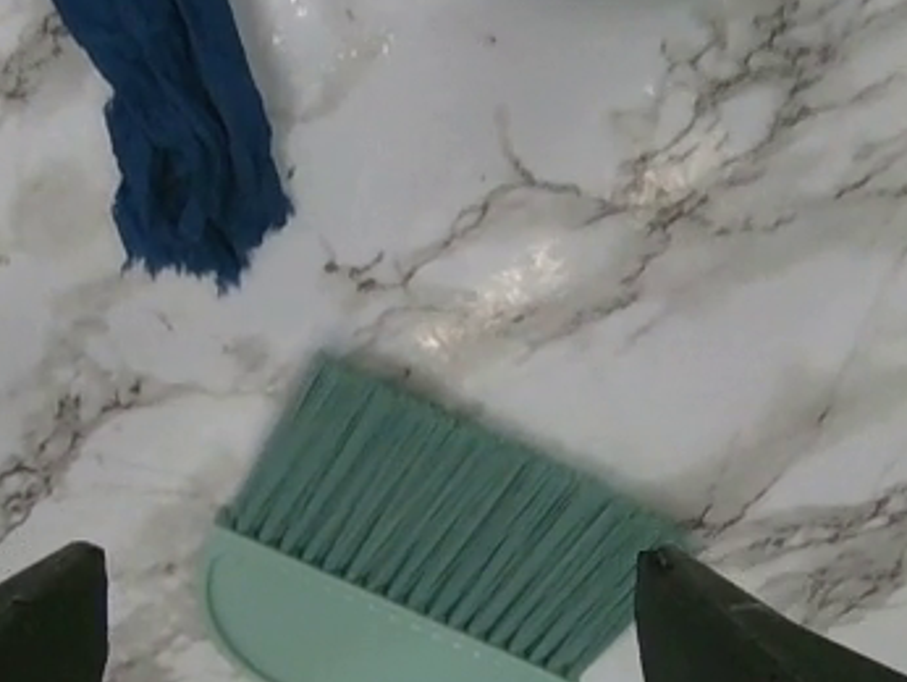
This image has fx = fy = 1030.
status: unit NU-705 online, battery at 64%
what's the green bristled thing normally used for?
It's normally used for sweeping up dust and crumbs.
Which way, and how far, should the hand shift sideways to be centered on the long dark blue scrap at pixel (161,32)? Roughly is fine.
Something like 5 centimetres left.
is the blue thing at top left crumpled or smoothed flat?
crumpled
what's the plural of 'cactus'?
The plural of 'cactus' is 'cacti' or 'cactuses'.
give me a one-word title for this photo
Cleanup
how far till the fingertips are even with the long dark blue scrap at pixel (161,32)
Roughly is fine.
It's 12 centimetres.
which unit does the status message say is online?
The unit online is NU-705.
